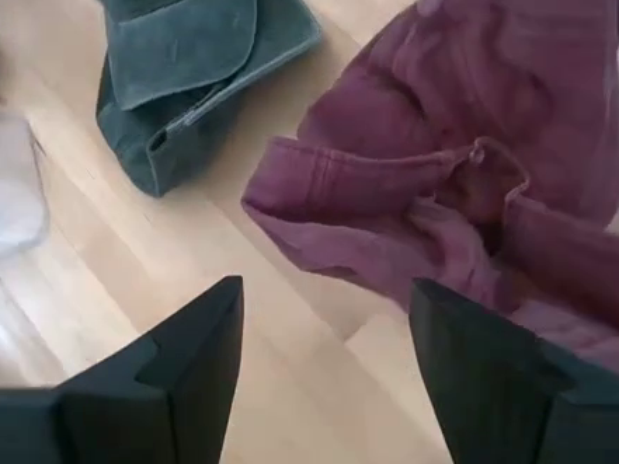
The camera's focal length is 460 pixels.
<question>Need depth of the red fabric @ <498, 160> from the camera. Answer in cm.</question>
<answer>Maybe 23.5 cm.</answer>
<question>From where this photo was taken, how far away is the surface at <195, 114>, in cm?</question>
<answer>35.0 cm.</answer>
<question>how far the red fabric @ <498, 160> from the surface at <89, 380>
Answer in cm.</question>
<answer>It's about 22.3 cm.</answer>
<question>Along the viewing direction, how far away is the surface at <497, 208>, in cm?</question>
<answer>About 23.7 cm from the camera.</answer>
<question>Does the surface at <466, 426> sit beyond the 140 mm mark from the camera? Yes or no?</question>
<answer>No</answer>
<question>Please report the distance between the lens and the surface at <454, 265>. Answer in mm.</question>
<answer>215 mm from the camera.</answer>
